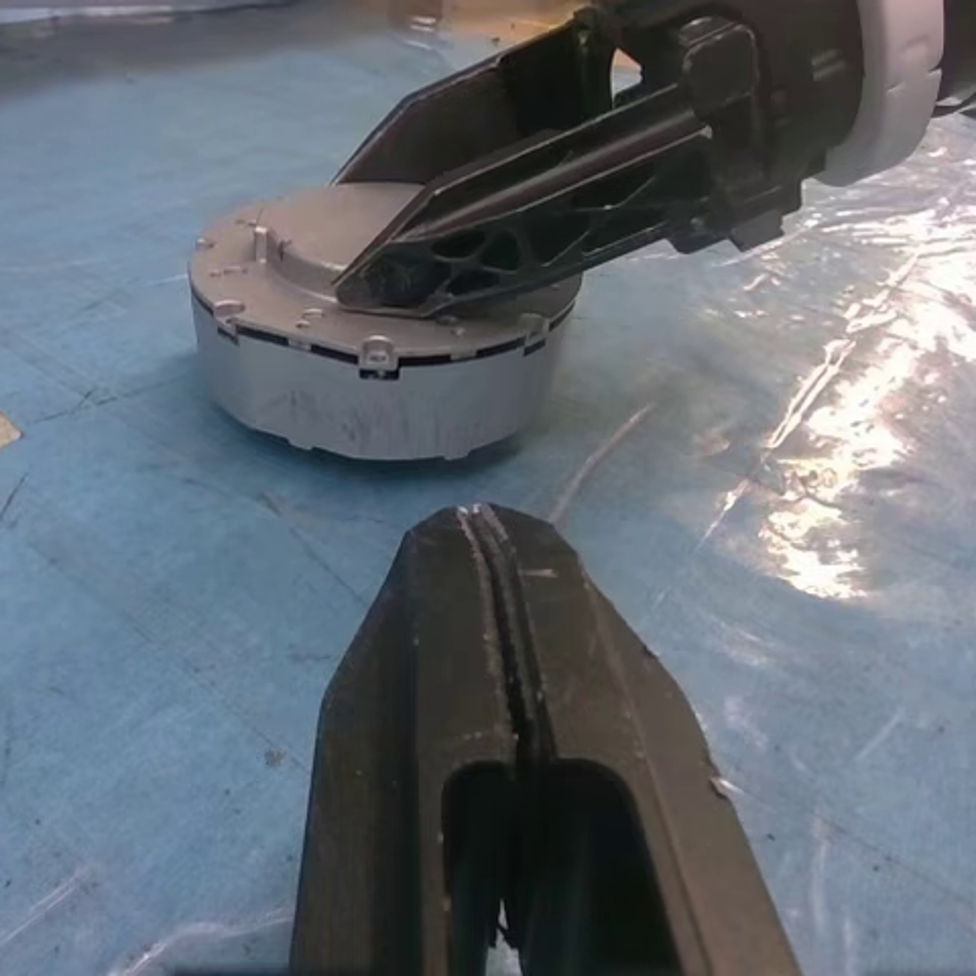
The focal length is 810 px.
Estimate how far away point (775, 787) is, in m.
0.125
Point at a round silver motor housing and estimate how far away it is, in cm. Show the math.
Position in the image: (375, 387)
Edge pixels: (196, 321), (564, 321)
Apparent size = 564 - 196 = 368 px
Physical size ≈ 7.9 cm
Distance from the camera = focal length · physical size / apparent size = 810 · 7.9 / 368 = 17.4 cm
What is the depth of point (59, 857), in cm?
10.8
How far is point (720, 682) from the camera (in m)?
0.141
